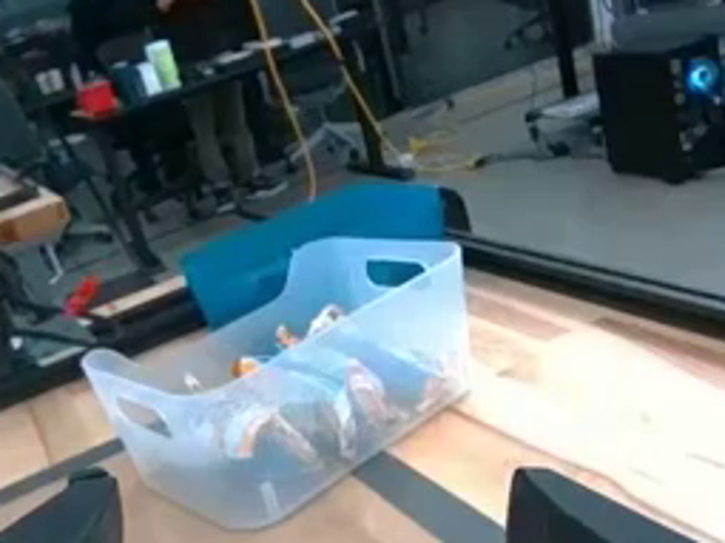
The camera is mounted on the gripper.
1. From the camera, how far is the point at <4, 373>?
Close to 72.1 cm.
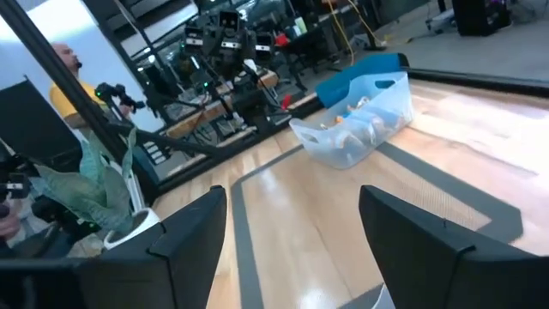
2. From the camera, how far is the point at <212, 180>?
Close to 70.5 cm.
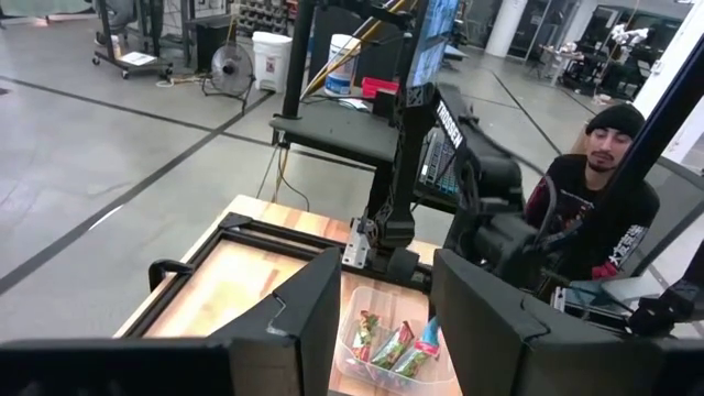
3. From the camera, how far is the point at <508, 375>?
Close to 6.3 cm.
